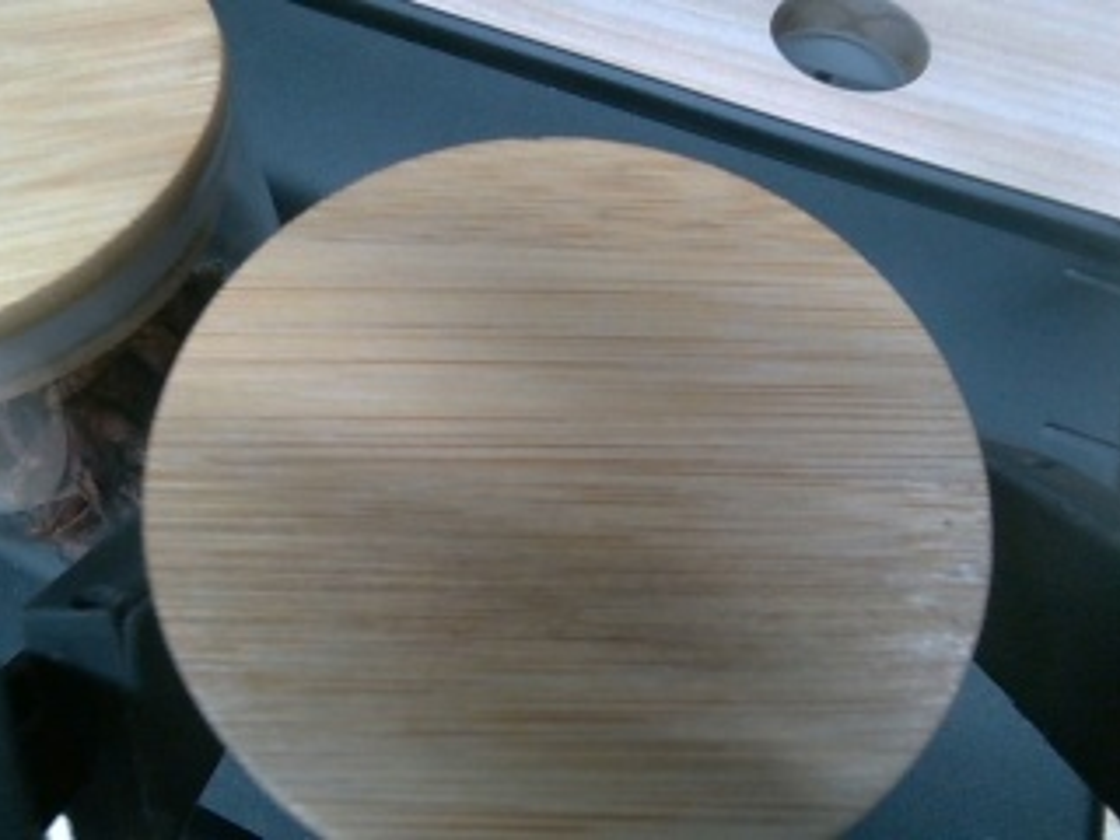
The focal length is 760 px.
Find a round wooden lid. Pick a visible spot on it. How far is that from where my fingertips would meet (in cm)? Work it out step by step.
Where the fingertips would meet: at (601, 464), depth ≈ 11.2 cm
Round wooden lid: at (572, 533), depth ≈ 5.9 cm
Forward = object depth - fingertip depth = 5.9 - 11.2 = -5.3 cm
Right of the fingertips ≈ -0.6 cm
Down from the fingertips ≈ 0.2 cm
Total distance = √(forward² + right² + down²) = √((-5.3)² + (-0.6)² + 0.2²) = 5.3 cm
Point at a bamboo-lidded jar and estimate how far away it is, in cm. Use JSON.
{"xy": [26, 194], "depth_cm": 7.1}
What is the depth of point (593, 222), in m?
0.072
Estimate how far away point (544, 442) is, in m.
0.062
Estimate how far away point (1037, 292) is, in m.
0.178
